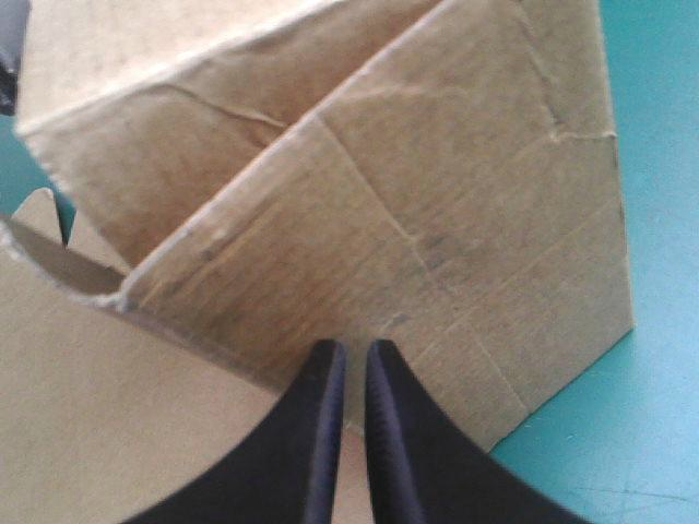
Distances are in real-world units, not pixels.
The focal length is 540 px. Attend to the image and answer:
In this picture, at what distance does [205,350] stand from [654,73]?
0.271m

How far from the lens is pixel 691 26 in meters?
0.281

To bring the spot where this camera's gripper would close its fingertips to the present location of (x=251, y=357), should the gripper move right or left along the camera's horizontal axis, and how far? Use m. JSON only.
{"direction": "left", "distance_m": 0.021}

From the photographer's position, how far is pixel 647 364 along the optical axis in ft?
0.687

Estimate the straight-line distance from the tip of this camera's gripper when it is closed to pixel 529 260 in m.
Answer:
0.059

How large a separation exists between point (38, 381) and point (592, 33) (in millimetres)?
362

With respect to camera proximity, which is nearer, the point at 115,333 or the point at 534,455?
the point at 534,455

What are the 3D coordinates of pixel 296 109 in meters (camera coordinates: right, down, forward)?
(-0.009, -0.023, 0.097)

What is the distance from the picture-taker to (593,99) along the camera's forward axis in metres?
0.122

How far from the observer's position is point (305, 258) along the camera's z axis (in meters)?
0.105

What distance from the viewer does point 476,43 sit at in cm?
9.7

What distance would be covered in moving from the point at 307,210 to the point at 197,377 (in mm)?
223

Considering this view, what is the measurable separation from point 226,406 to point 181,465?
34mm

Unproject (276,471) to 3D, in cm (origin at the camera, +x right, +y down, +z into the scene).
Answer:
(-0.9, 3.0, 7.0)

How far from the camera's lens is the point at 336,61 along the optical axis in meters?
0.096

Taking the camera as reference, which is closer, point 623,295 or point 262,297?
point 262,297

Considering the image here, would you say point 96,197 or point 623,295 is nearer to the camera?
point 96,197

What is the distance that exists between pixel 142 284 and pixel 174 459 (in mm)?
217

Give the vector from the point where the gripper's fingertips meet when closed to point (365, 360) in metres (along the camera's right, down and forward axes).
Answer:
(0.003, -0.001, 0.011)

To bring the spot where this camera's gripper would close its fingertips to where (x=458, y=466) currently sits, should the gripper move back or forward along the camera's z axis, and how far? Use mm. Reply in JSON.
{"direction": "back", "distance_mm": 50}

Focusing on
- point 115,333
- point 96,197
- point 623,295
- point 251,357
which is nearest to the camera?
point 96,197

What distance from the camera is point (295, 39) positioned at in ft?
0.299

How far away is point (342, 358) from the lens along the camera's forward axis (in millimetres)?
108

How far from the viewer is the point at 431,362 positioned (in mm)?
151

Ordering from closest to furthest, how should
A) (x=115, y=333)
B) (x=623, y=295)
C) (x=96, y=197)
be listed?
1. (x=96, y=197)
2. (x=623, y=295)
3. (x=115, y=333)

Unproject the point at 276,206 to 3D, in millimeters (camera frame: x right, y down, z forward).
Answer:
(-13, -5, 95)

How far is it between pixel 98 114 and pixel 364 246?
54 mm
